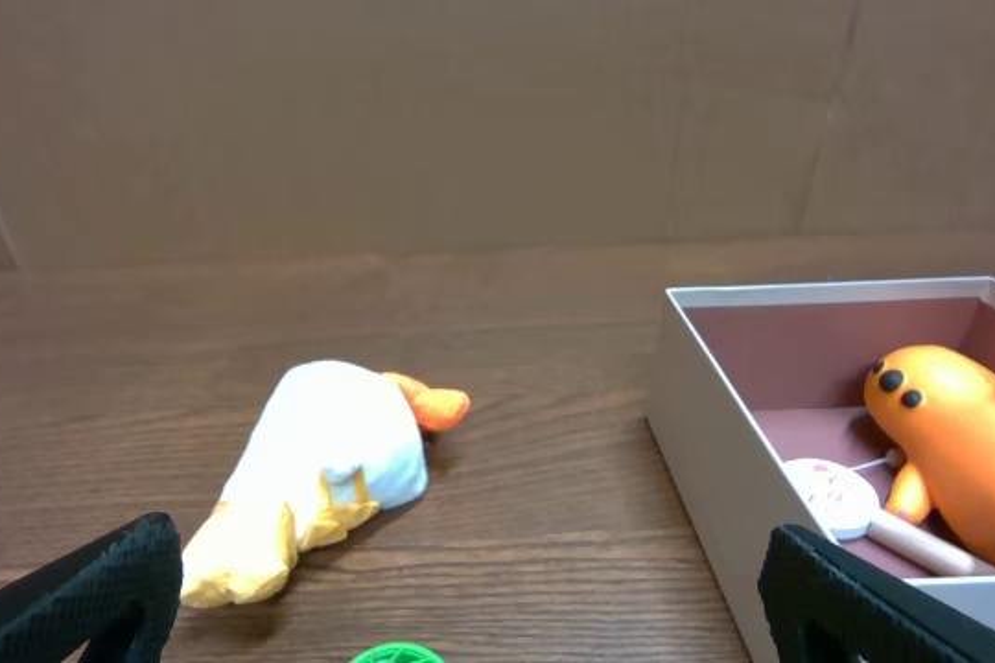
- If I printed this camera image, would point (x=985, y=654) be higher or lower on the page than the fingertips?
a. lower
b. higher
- a
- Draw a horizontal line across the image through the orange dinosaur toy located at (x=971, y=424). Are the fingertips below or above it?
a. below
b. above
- a
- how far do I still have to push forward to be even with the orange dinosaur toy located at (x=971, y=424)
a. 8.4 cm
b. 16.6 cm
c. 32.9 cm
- b
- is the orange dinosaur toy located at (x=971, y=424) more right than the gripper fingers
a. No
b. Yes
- b
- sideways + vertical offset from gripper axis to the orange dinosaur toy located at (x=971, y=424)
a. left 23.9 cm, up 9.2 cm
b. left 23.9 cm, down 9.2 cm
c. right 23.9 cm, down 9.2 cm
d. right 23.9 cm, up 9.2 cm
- c
